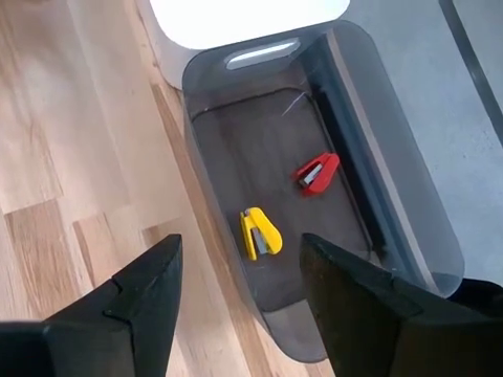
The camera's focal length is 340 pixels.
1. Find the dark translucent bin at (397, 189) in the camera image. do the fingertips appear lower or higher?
The fingertips are lower in the camera image.
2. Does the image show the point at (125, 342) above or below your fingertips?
The point at (125, 342) appears below the fingertips in the image.
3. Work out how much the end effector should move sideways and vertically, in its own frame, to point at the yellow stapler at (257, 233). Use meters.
The in-plane displacement from the gripper axis to the yellow stapler at (257, 233) amounts to 0.022 meters to the right and 0.066 meters down.
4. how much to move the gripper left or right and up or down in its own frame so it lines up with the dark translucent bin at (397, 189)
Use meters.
To center the dark translucent bin at (397, 189) on the tool axis, the gripper moves 0.134 meters to the right and 0.038 meters down.
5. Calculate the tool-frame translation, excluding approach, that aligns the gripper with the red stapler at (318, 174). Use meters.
The sideways and vertical offset from the gripper's axis to the red stapler at (318, 174) is 0.074 meters to the right and 0.030 meters down.
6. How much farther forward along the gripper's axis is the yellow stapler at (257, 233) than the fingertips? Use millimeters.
The along-axis distance from the fingertips to the yellow stapler at (257, 233) works out to 134 millimeters.
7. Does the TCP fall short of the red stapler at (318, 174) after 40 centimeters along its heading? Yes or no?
no
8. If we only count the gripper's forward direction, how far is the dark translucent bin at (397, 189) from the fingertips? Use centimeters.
In the pointing direction, the distance still to close between the jaws and the dark translucent bin at (397, 189) is 15.4 centimeters.
